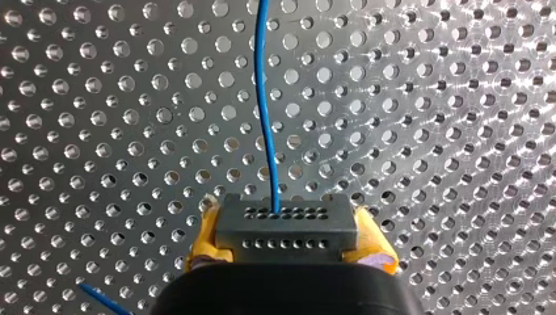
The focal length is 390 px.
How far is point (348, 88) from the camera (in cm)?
24.2
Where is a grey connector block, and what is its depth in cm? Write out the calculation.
Location: (306, 234)
Edges: (217, 229), (356, 229)
Span in pixels = 356 − 217 = 139 px
Actual span ≈ 4.0 cm
Depth = focal length × actual span ÷ span in pixels = 390 × 4.0 ÷ 139 = 11.2 cm
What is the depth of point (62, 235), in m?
0.263
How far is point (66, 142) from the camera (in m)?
0.248
